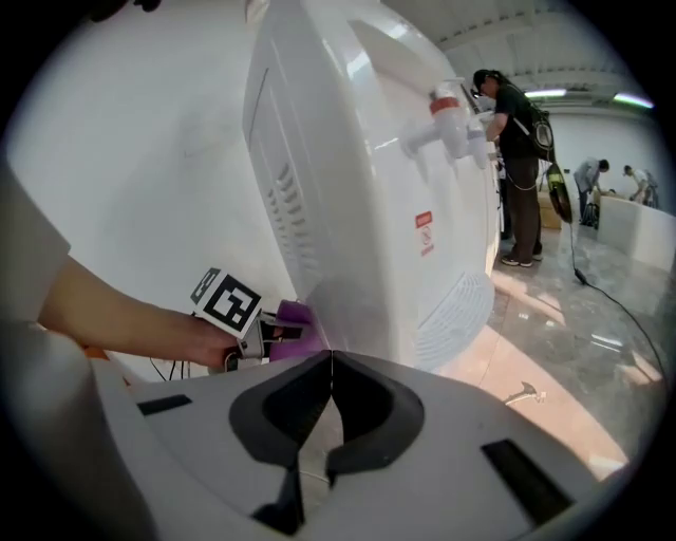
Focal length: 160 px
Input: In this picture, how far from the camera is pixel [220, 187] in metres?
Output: 0.404 m.
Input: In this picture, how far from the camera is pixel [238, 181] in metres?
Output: 0.430 m.
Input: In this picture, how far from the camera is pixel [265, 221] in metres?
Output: 0.502 m.
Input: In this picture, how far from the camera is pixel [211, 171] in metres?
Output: 0.378 m.
